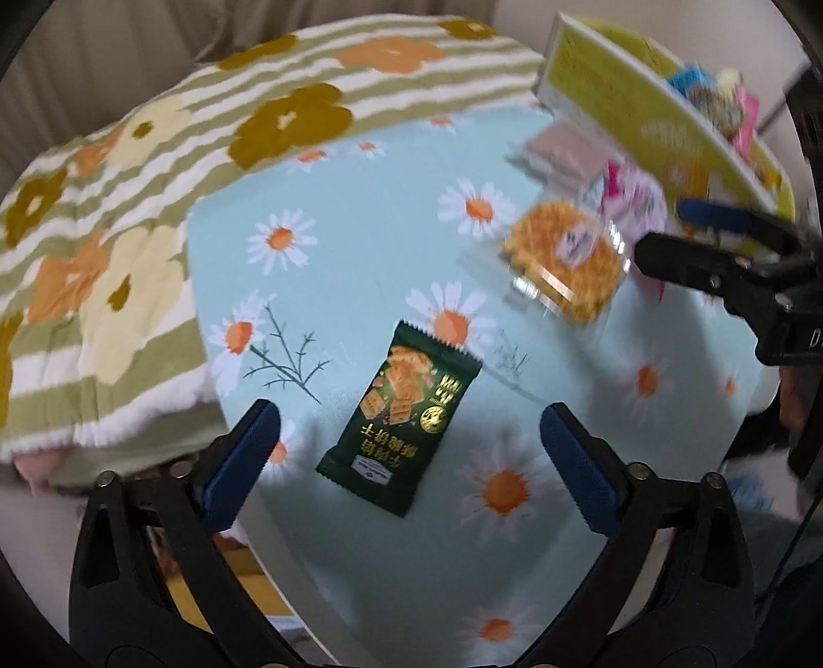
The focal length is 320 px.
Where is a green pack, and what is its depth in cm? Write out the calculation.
Pixel: (400, 420)
Endpoints: (362, 396), (442, 439)
Apparent size = √((442 - 362)² + (439 - 396)²) = 91 px
Physical size ≈ 4.8 cm
Distance = focal length · physical size / apparent size = 320 · 4.8 / 91 = 16.9 cm
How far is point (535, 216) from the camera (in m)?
0.195
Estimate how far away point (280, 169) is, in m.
0.236
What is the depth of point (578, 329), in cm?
19.3
